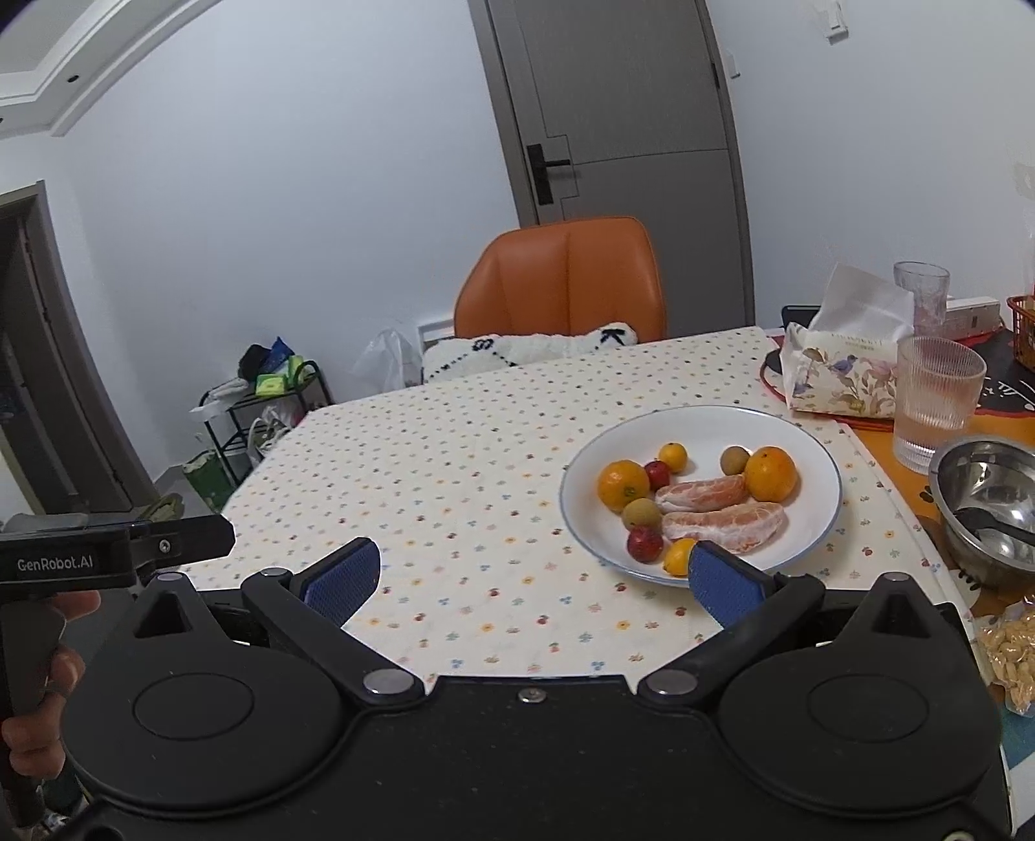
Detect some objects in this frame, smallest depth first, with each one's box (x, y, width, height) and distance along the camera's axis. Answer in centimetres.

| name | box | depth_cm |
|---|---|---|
| clear ribbed glass | [893, 336, 93, 138] | 27.3 |
| small yellow tomato | [662, 538, 35, 40] | 28.9 |
| peeled pomelo segment | [662, 502, 125, 52] | 29.3 |
| peeled pomelo segment | [655, 475, 91, 38] | 33.2 |
| green-brown round fruit | [621, 498, 41, 33] | 33.3 |
| green-brown round fruit | [720, 446, 30, 29] | 36.0 |
| clear ribbed glass | [893, 262, 57, 74] | 38.3 |
| small yellow tomato | [658, 442, 30, 32] | 38.6 |
| floral tissue pouch | [780, 324, 117, 95] | 38.8 |
| white plate | [560, 406, 282, 180] | 40.5 |
| brown leather chair | [454, 217, 212, 126] | 95.9 |
| black metal rack | [199, 360, 134, 125] | 193.8 |

